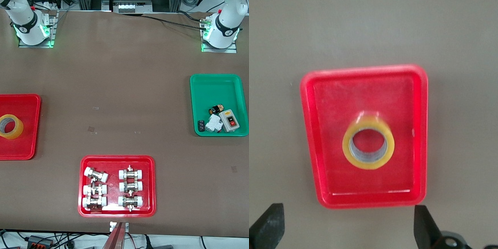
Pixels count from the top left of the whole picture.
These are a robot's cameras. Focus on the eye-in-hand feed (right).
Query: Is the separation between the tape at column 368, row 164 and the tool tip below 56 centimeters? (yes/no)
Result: Yes
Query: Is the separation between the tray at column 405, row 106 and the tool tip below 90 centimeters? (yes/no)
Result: Yes
